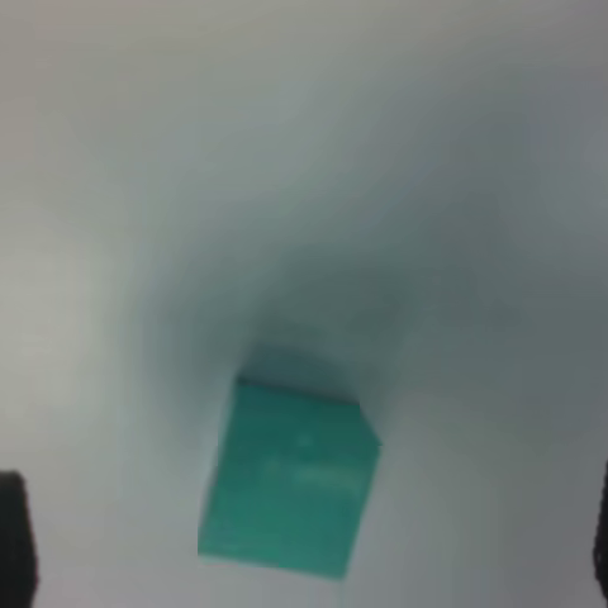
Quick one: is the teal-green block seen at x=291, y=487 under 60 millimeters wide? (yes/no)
Yes.
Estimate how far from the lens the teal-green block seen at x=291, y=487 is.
Approx. 20.2 centimeters.
